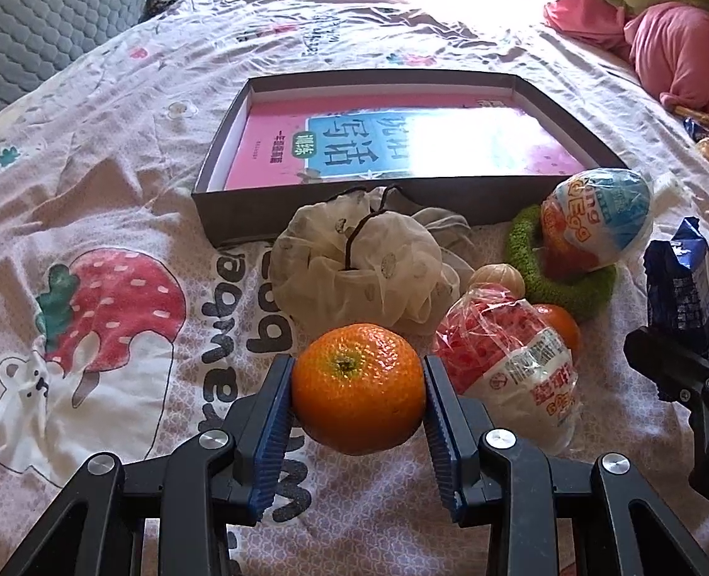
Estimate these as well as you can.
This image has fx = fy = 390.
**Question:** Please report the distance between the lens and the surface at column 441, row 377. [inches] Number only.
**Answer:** 4.1

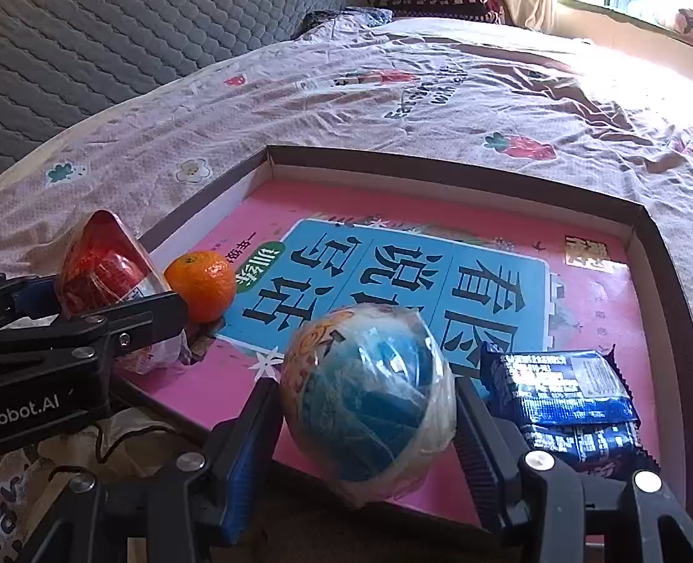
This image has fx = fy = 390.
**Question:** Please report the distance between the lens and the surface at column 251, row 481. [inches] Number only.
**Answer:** 3.1

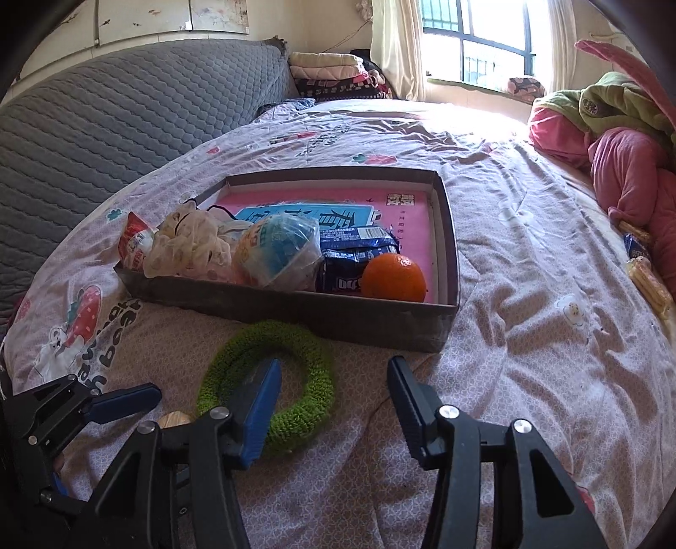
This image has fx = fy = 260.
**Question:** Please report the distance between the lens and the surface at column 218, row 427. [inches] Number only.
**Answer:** 2.7

